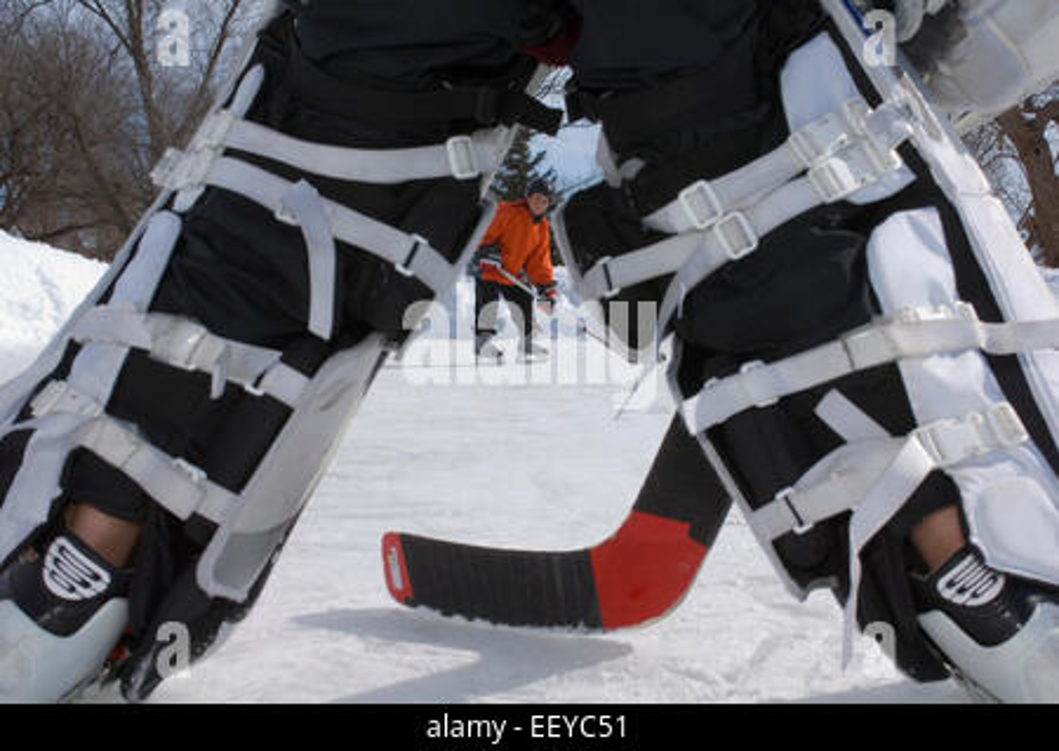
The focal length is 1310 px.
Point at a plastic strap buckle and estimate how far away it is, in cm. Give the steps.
Pixel: (64, 401)
Edges: (36, 399), (102, 408)
Size in the image = √((102 - 36)² + (408 - 399)²) = 67 px
Physical size ≈ 6.8 cm
Distance from the camera = focal length · physical size / size in the image = 1310 · 6.8 / 67 = 133.0 cm
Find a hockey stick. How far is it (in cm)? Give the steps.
Pixel: (582, 573)
Edges: (398, 601), (723, 521)
Size in the image = √((723 - 398)² + (601 - 521)²) = 335 px
Physical size ≈ 43.1 cm
Distance from the camera = focal length · physical size / size in the image = 1310 · 43.1 / 335 = 168.5 cm
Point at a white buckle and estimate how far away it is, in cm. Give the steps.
Pixel: (973, 434)
Edges: (923, 446), (1022, 424)
Size in the image = √((1022 - 923)² + (446 - 424)²) = 101 px
Physical size ≈ 9.6 cm
Distance from the camera = focal length · physical size / size in the image = 1310 · 9.6 / 101 = 124.5 cm
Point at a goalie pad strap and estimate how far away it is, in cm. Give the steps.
Pixel: (335, 156)
Edges: (168, 151), (500, 158)
Size in the image = √((500 - 168)² + (158 - 151)²) = 332 px
Physical size ≈ 36.1 cm
Distance from the camera = focal length · physical size / size in the image = 1310 · 36.1 / 332 = 142.4 cm
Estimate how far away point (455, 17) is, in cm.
137.3
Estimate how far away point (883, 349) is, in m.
1.271
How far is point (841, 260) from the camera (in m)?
1.300
